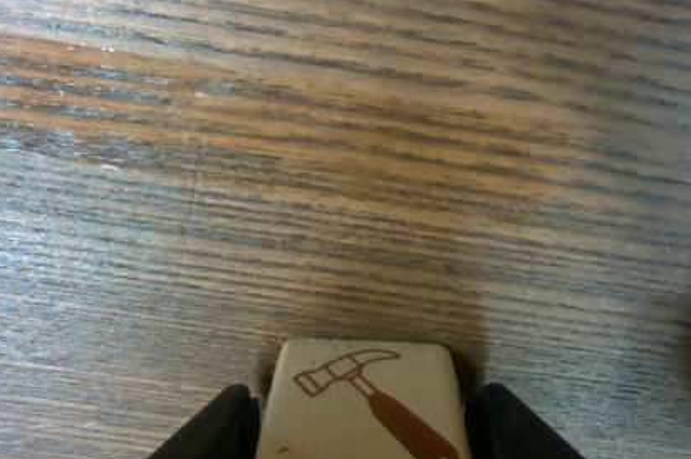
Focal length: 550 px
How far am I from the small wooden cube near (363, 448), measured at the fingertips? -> 2.0 centimeters
